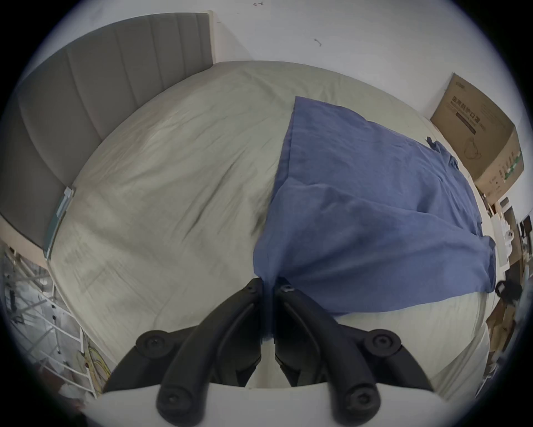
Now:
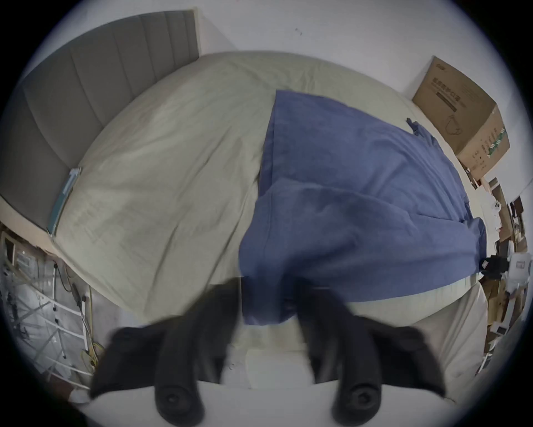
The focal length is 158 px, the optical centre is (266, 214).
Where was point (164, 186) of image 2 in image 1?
[145, 250]
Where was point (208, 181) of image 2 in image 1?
[196, 255]
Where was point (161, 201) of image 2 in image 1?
[142, 271]
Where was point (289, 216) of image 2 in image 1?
hidden
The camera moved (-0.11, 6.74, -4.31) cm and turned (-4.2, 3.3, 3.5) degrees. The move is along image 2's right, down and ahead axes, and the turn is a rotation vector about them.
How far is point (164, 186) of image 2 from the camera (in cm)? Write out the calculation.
In image 1: (145, 250)
Lens distortion: too large to triangulate
Depth ≈ 16.1 cm
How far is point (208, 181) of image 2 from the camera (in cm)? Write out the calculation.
In image 1: (196, 255)
Lens distortion: too large to triangulate
Depth ≈ 16.7 cm
